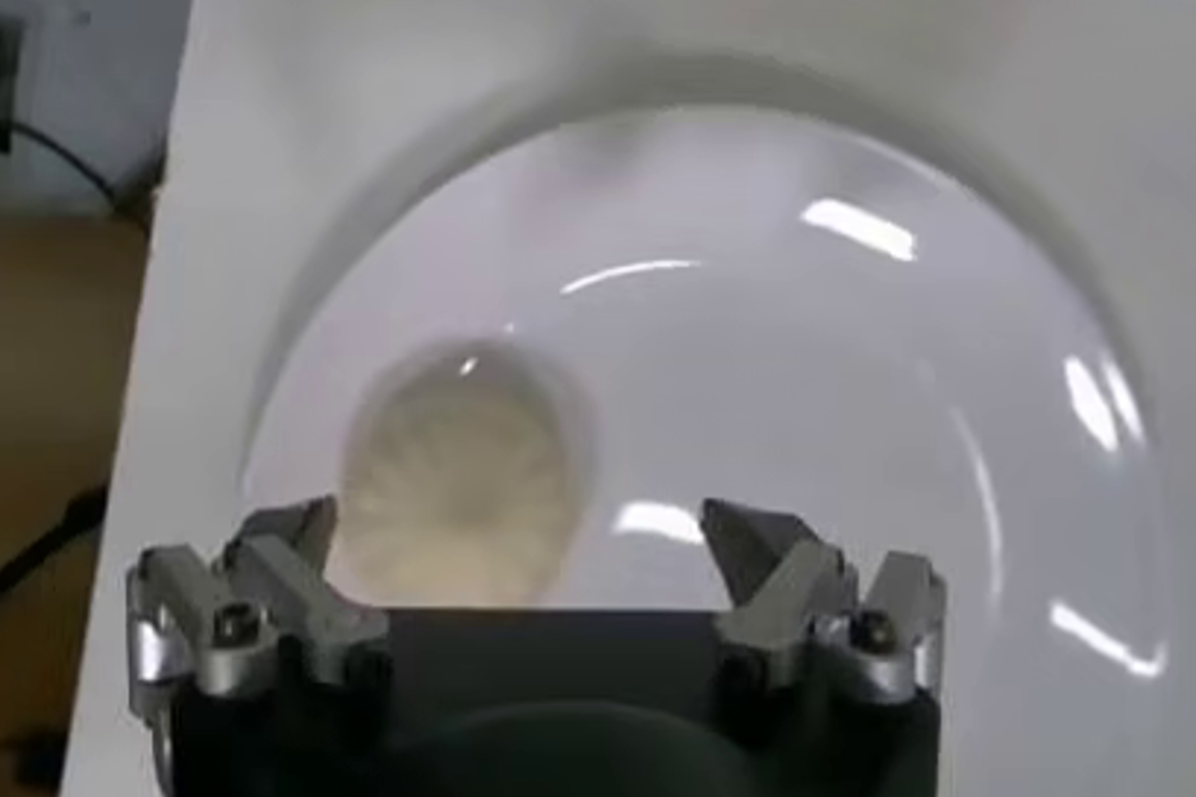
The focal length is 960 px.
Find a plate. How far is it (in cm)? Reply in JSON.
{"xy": [813, 344], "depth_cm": 33.5}
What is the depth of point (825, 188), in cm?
32.4
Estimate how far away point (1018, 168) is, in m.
0.343
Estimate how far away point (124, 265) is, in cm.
108.2
